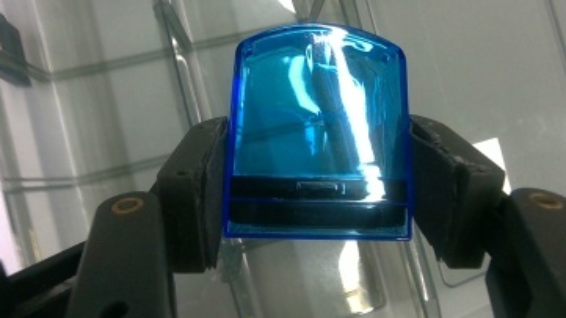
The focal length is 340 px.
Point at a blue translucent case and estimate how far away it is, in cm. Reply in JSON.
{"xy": [319, 180], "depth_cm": 8.9}
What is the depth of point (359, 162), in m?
0.089
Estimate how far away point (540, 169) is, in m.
0.171
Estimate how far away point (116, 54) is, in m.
0.158
